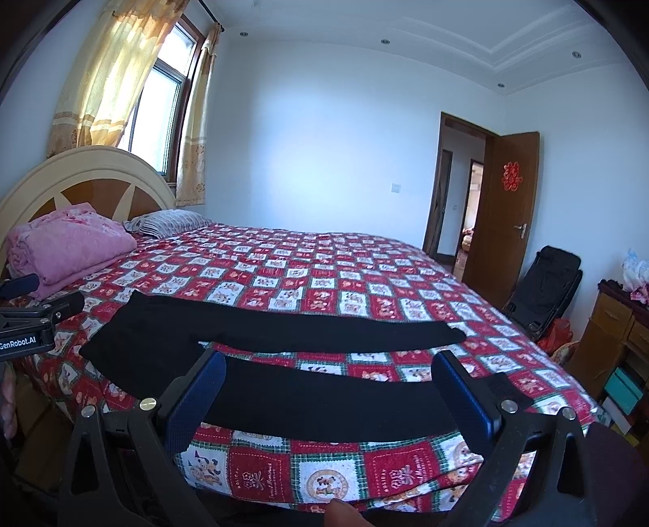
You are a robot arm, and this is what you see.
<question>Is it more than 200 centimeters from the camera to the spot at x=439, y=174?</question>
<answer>yes</answer>
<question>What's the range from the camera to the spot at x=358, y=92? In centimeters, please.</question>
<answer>210.1 centimeters</answer>
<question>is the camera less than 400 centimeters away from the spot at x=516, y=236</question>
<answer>yes</answer>
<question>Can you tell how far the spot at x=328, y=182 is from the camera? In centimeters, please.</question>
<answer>245.8 centimeters</answer>
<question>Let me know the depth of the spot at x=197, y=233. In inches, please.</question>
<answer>52.1 inches</answer>
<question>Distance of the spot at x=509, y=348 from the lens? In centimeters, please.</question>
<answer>49.4 centimeters</answer>
